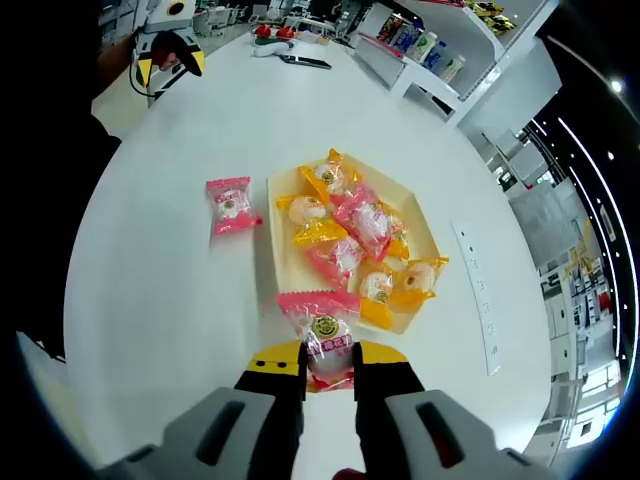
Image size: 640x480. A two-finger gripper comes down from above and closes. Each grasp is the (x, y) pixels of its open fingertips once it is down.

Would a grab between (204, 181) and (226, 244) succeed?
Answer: Yes

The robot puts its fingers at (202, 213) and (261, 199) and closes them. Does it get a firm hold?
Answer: No

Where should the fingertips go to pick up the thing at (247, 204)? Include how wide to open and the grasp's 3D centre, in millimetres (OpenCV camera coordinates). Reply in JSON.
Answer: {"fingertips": [[225, 175], [230, 244]], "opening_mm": 87, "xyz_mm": [-104, -34, 193]}

